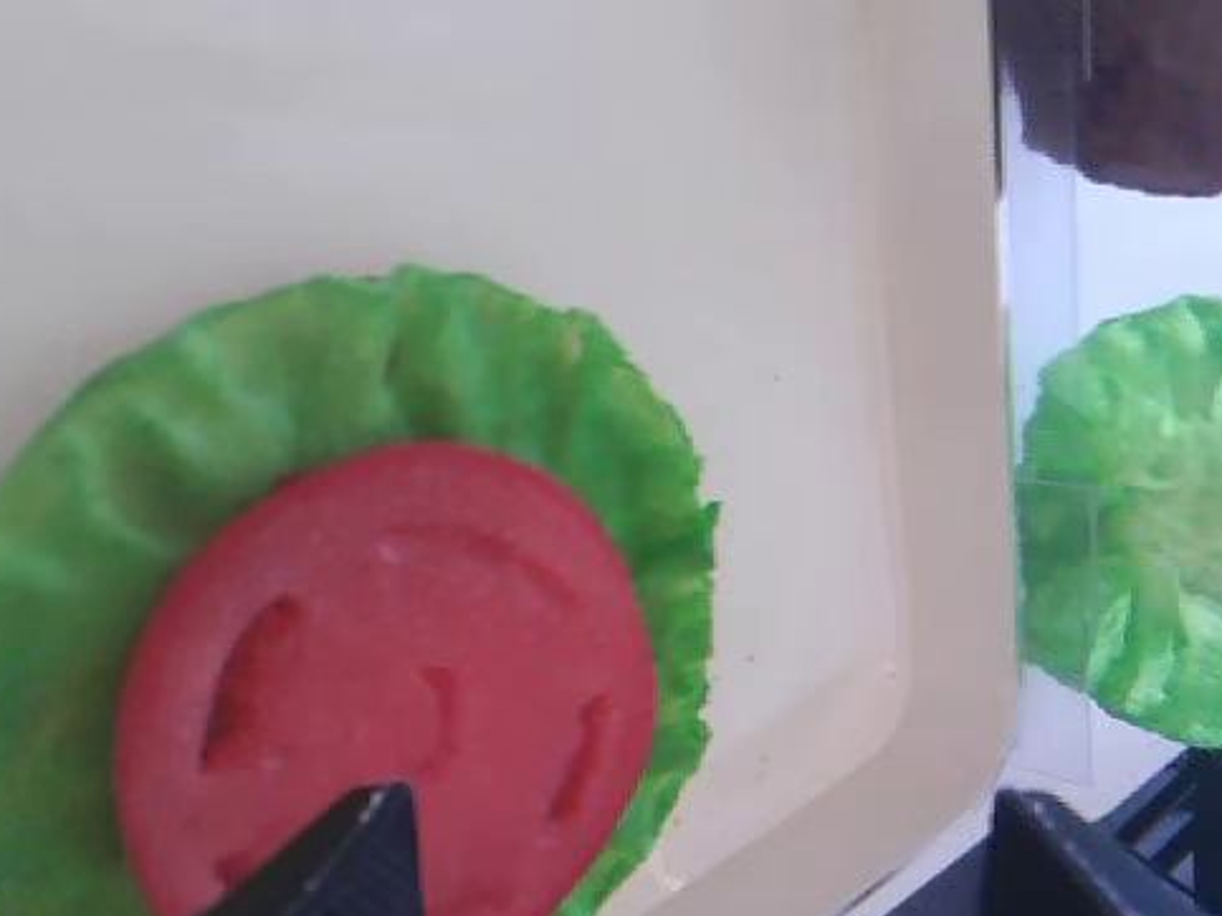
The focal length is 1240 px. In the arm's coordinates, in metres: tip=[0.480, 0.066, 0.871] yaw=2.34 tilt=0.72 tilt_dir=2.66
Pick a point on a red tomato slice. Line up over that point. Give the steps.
Red tomato slice: pixel (421, 618)
Where the gripper would land: (401, 699)
Error right in the image ≈ 0.003 m
Error up in the image ≈ 0.011 m
Image right, in the arm's axes = (cos(yaw), sin(yaw)) = (cos(2.34), sin(2.34)) = (-0.696, 0.718)
Image up, in the arm's axes = (-sin(yaw), cos(yaw)) = (-0.718, -0.696)
Move = error right × image right + error up × image up = 0.003 × (-0.696, 0.718) + 0.011 × (-0.718, -0.696) = (-0.010, -0.006) m
New position = tip + move = (0.480, 0.066) + (-0.010, -0.006) = (0.470, 0.060) m
Distance to move = √((-0.010)² + (-0.006)²) = 0.012 m
Lined up to begin with (within 0.02 m)? 0.012 < 0.02, so yes
